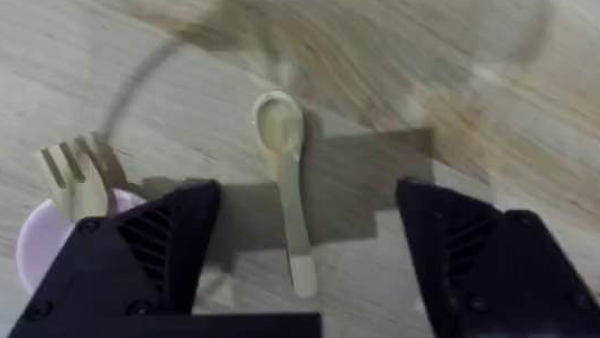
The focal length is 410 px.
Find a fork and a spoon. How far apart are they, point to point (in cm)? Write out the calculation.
Fork: at (82, 175), depth ≈ 18.3 cm
Spoon: at (285, 181), depth ≈ 20.6 cm
Gap across the image ≈ 9.0 cm
Depth gap = 20.6 - 18.3 = 2.3 cm
Straight-line distance = sqrt(gap across the image^2 + depth gap^2) = sqrt(9.0^2 + 2.3^2) = 9.3 cm
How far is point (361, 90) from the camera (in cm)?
20.1
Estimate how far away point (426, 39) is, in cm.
19.7
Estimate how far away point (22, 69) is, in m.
0.185
